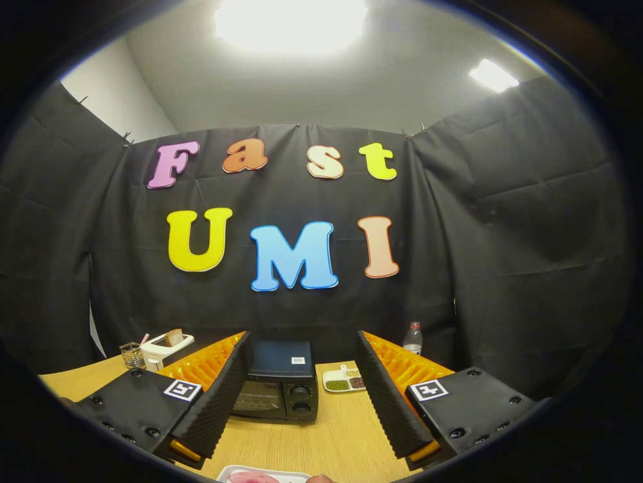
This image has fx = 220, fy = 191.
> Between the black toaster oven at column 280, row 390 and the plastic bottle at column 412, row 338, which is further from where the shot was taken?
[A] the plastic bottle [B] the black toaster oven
A
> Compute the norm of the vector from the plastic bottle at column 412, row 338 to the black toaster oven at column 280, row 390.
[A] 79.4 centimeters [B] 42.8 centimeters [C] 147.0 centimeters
B
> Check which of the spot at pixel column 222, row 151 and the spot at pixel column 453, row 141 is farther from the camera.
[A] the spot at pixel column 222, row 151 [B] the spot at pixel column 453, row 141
A
